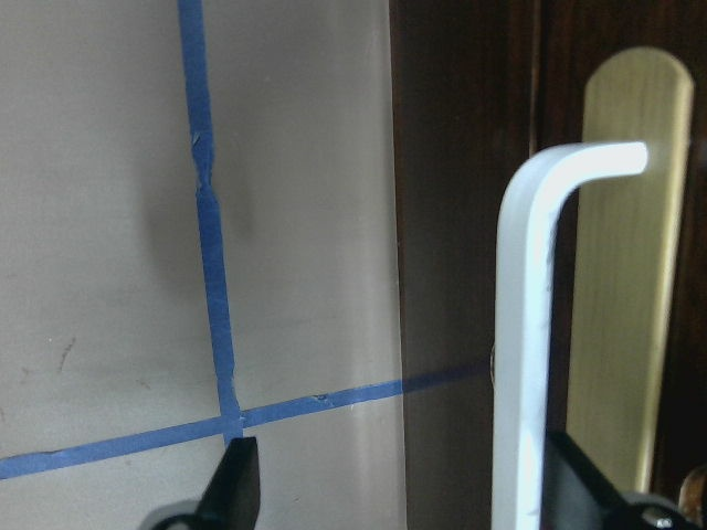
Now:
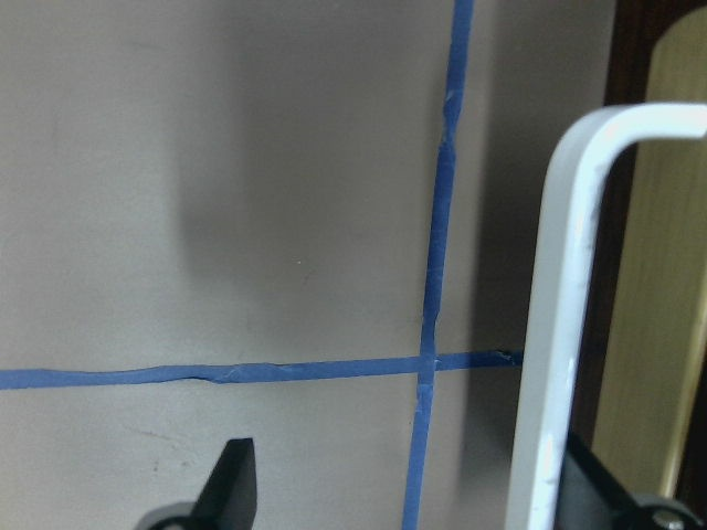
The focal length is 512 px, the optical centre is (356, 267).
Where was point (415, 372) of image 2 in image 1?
[220, 433]
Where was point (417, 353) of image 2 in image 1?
[217, 414]
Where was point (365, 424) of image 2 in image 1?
[171, 497]
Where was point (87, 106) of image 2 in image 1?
out of view
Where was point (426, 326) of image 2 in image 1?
[222, 383]
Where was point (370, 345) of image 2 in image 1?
[159, 413]
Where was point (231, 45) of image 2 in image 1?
out of view
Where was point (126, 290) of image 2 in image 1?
out of view
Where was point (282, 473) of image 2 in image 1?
out of view
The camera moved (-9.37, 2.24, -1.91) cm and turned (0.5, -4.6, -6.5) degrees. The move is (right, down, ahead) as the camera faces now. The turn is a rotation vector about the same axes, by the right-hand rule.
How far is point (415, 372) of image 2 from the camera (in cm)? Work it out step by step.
Same point in image 1: (220, 433)
Lens distortion: small
Without the rotation = (220, 433) rotated by (-0.5, 4.6, 6.5) degrees = (245, 421)
Shift in x = 245 - 415 = -170 px
Pixels from centre = 245 - 356 = -111 px
Depth = (focal length * move right - pixels from centre * move ahead) / shift = (512 * (-9.37) - (-111) * (-1.91)) / (-170) = (-4797.44 - 212.01) / (-170) = -5009.45 / (-170) = 29.5 cm
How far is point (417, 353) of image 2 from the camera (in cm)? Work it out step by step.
Same point in image 1: (217, 414)
Lens distortion: small
Without the rotation = (217, 414) rotated by (-0.5, 4.6, 6.5) degrees = (244, 402)
Shift in x = 244 - 417 = -173 px
Pixels from centre = 244 - 356 = -112 px
Depth = (focal length * move right - pixels from centre * move ahead) / shift = (512 * (-9.37) - (-112) * (-1.91)) / (-173) = (-4797.44 - 213.92) / (-173) = -5011.36 / (-173) = 29.0 cm
